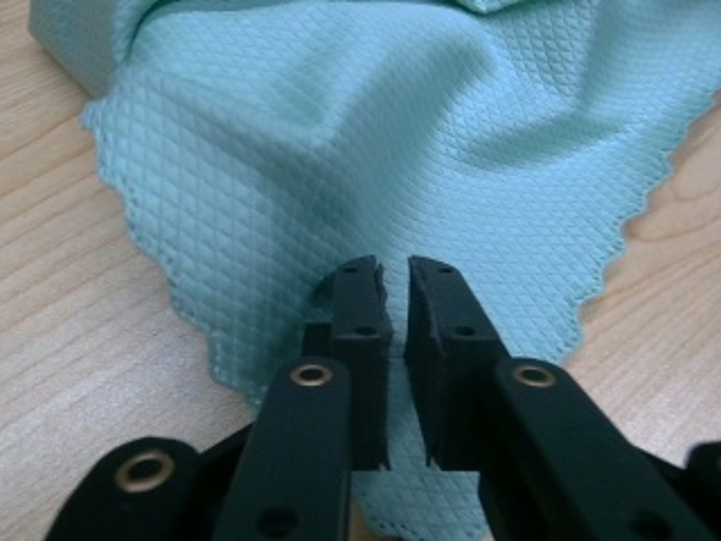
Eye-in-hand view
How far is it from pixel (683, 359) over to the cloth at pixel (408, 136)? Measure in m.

About 0.084m.

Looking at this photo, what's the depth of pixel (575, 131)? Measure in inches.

About 5.6in.

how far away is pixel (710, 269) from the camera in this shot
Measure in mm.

About 130mm.

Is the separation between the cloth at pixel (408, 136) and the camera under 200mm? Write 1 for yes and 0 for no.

1

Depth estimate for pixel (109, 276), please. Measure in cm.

About 11.5cm.

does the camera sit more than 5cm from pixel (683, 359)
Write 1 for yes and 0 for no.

1

